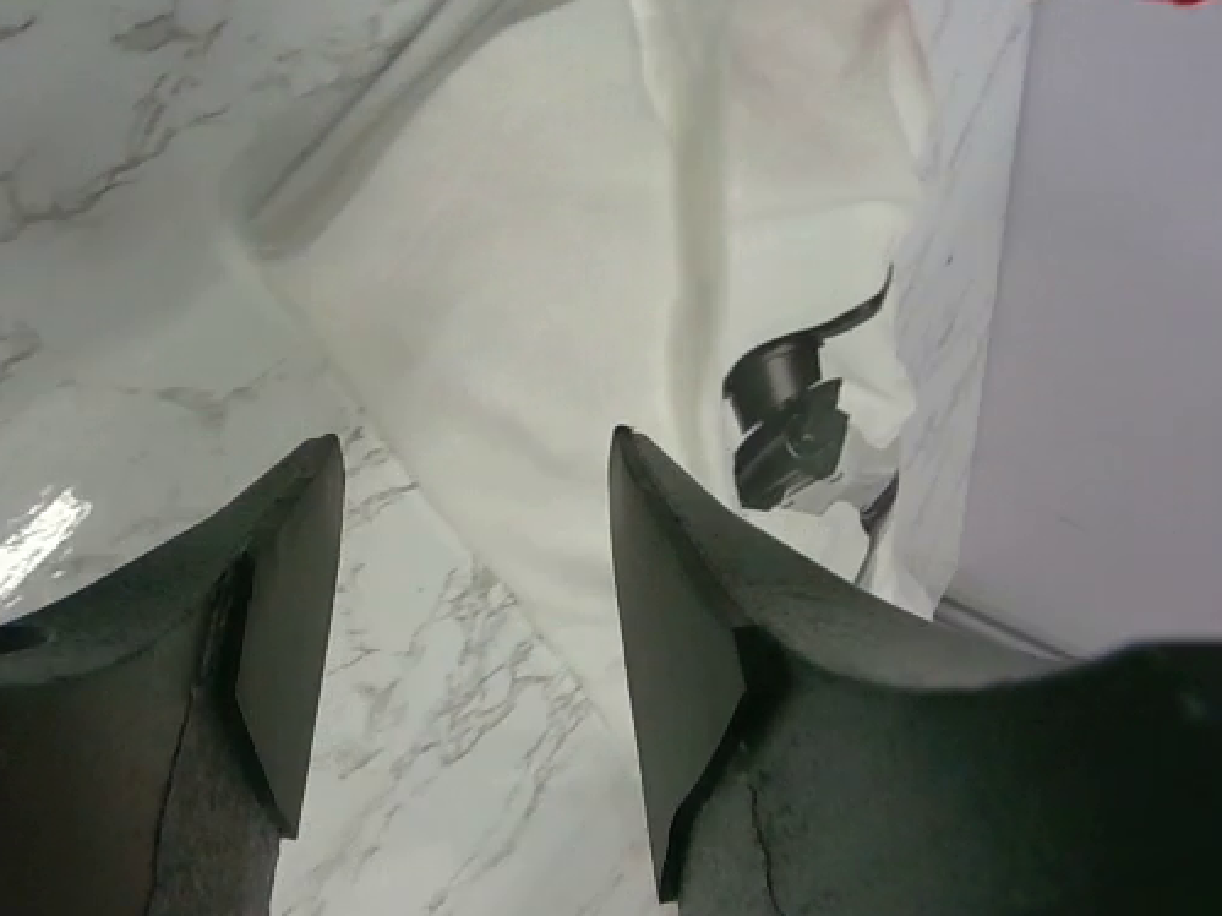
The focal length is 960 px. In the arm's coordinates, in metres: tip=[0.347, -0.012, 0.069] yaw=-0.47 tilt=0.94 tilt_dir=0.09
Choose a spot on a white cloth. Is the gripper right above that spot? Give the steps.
White cloth: at (659, 180)
Where the gripper would land: (250, 359)
Offset right in the image ~ 0.125 m
Offset up in the image ~ 0.011 m
Image right, in the arm's axes = (cos(yaw), sin(yaw)) = (cos(-0.47), sin(-0.47)) = (0.892, -0.453)
Image up, in the arm's axes = (-sin(yaw), cos(yaw)) = (0.453, 0.892)
Move = offset right * image right + offset up * image up = 0.125 * (0.892, -0.453) + 0.011 * (0.453, 0.892) = (0.116, -0.047) m
Target = tip + move = (0.347, -0.012) + (0.116, -0.047) = (0.463, -0.059) m
Distance to move = sqrt(0.116**2 + (-0.047)**2) = 0.125 m
Lined up (within 0.02 m)? 0.125 >= 0.02, so no
